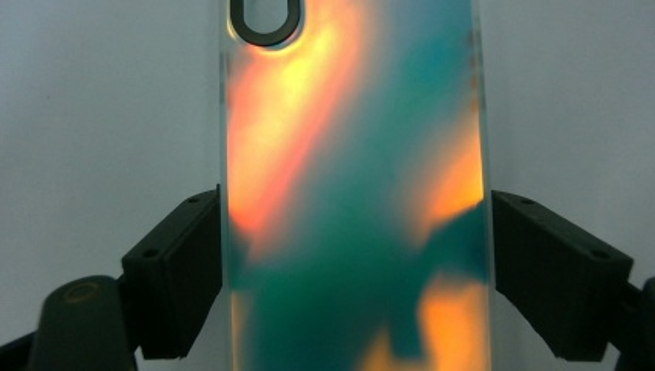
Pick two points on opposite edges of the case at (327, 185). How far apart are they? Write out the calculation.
True size ≈ 6.6 cm
Opposite edges: (227, 185), (485, 185)
Size in the image = 485 - 227 = 258 px
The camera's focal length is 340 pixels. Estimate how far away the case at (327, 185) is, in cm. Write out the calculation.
Distance from the camera = focal length * true size / size in the image = 340 * 6.6 / 258 = 8.7 cm
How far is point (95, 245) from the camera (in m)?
0.107
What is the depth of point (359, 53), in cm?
8.6
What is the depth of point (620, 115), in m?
0.106
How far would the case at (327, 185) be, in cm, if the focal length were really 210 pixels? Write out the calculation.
Distance from the camera = focal length * true size / size in the image = 210 * 6.6 / 258 = 5.4 cm
